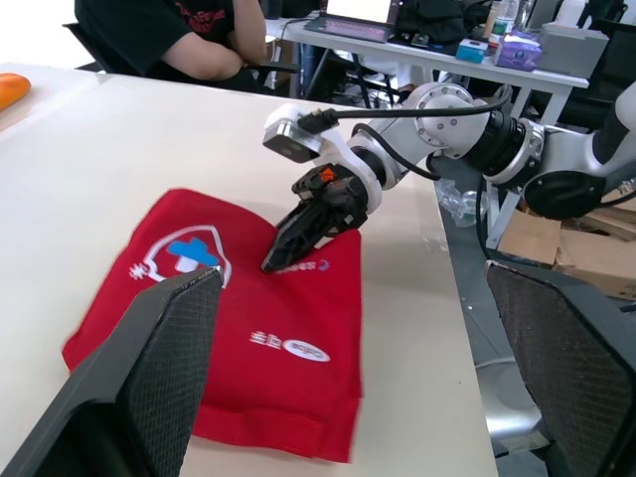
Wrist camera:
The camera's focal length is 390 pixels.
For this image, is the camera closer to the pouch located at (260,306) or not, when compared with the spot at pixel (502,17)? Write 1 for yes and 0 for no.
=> 1
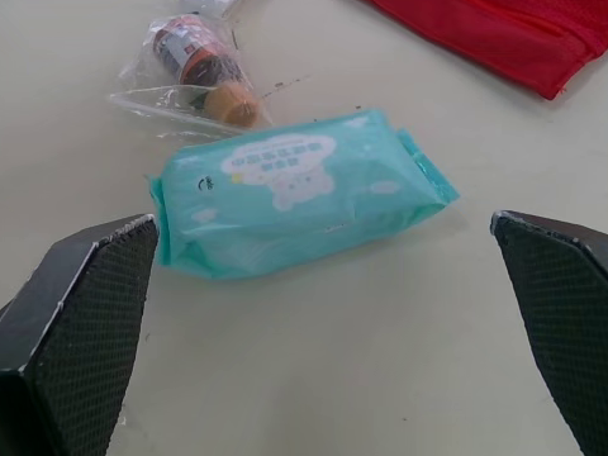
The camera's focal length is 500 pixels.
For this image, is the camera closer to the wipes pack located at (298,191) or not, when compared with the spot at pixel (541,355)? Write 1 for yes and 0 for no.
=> 0
